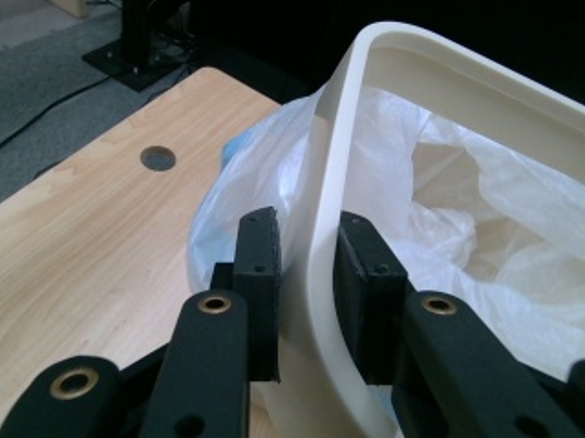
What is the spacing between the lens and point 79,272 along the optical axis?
415mm

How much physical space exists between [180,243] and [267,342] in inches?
16.59

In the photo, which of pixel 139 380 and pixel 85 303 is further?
pixel 85 303

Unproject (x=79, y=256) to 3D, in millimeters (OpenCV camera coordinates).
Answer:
(-238, 42, 427)

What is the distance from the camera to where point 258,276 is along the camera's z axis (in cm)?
7.6

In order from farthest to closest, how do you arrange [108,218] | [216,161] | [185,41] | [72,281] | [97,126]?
[185,41] → [97,126] → [216,161] → [108,218] → [72,281]

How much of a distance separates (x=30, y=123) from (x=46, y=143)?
0.112 metres

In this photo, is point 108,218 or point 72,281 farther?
point 108,218

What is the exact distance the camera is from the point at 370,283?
75 millimetres

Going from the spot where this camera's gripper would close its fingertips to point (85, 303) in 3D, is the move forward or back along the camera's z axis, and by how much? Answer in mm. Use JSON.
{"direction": "forward", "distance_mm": 283}

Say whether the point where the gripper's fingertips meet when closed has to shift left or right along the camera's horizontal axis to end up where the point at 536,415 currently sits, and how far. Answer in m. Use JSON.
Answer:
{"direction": "right", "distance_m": 0.027}

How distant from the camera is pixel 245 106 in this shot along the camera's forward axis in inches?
26.63

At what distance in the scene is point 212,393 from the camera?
51 millimetres

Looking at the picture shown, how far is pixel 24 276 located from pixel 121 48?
1.507 meters

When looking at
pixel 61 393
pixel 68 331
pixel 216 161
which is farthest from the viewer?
pixel 216 161

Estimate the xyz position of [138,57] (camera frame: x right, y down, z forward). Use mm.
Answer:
(-651, -681, 1624)

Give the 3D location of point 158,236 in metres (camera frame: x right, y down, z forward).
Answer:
(-0.164, 0.021, 0.473)

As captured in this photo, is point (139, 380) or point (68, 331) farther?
point (68, 331)

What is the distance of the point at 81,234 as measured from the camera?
44.2 cm

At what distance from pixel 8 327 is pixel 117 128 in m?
0.306

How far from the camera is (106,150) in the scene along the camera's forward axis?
0.526m

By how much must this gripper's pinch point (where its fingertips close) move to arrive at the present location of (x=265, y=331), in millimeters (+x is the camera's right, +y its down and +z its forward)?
(-7, 14, -37)

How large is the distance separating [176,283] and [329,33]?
1156mm

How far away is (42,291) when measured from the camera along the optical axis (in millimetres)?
391

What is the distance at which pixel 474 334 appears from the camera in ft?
0.213

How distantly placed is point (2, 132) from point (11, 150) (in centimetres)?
9.3

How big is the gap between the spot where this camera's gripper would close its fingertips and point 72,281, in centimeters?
38.1
